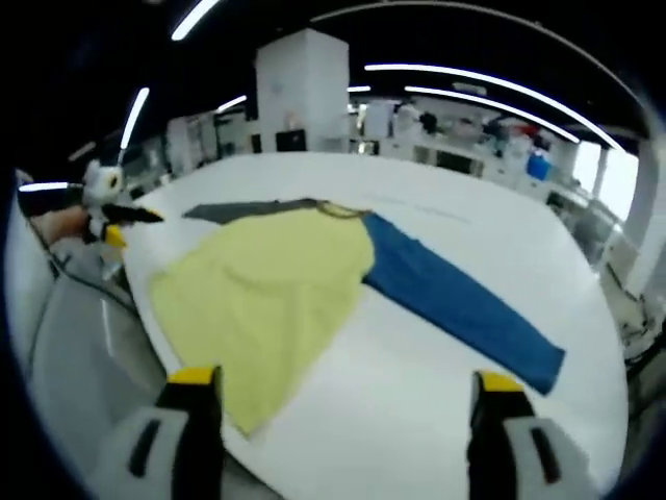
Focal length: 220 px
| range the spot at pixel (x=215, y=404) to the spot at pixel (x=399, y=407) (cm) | 15.8 |
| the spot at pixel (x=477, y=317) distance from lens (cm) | 24.0 |
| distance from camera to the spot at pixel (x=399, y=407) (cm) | 16.5 |
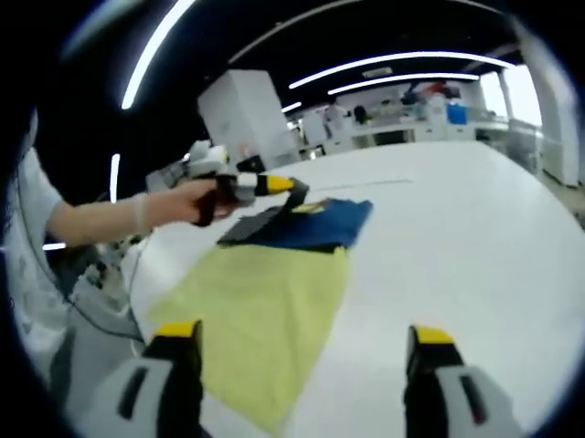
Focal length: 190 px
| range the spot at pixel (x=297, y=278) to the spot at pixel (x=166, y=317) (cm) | 26.6 |
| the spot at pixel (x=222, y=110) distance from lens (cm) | 239.8 |
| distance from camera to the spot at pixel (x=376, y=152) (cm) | 82.0 |
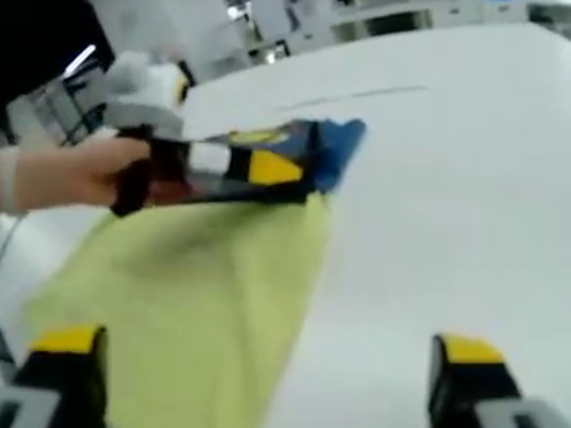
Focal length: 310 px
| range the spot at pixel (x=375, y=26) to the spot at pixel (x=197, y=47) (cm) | 185.9 |
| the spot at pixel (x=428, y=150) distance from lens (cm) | 28.8 |
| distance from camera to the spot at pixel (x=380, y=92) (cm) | 46.6 |
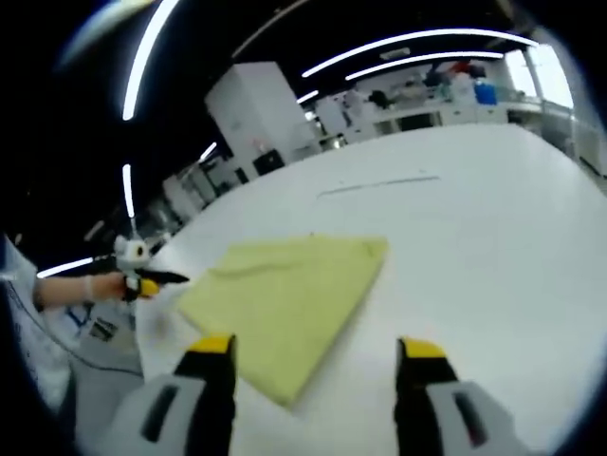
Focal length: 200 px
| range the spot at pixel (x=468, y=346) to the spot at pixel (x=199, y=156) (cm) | 625.6 |
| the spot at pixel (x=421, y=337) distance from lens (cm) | 13.0 |
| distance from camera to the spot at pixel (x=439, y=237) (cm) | 20.4 |
